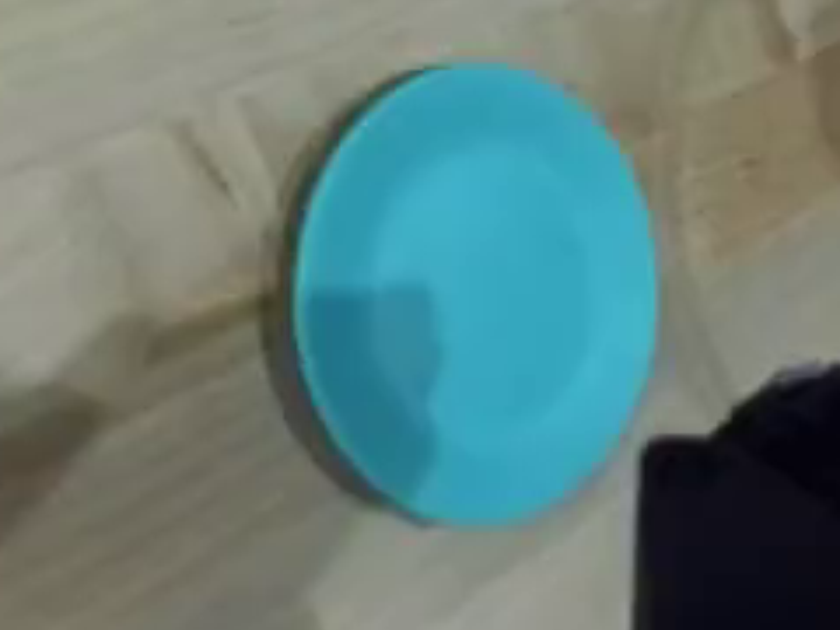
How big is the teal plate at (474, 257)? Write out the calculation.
Actual span: about 11.4 cm
Edge pixels: (474, 64), (474, 523)
Span in pixels = 523 - 64 = 459 px
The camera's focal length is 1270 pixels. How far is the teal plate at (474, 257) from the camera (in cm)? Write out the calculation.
Distance = focal length * actual span / span in pixels = 1270 * 11.4 / 459 = 31.5 cm
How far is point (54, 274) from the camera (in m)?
0.253
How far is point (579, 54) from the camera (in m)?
0.351
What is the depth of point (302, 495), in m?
0.292
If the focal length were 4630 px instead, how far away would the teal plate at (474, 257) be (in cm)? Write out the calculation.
Distance = focal length * actual span / span in pixels = 4630 * 11.4 / 459 = 115.0 cm
